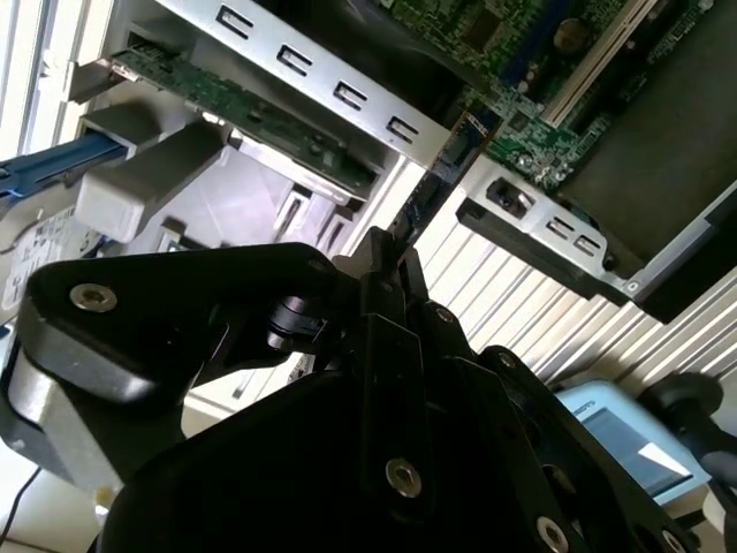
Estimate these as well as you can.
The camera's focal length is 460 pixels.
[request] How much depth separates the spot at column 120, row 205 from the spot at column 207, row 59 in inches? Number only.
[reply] 3.8
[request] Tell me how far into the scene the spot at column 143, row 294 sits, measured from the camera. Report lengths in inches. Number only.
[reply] 3.0
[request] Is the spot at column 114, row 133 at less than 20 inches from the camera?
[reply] Yes.
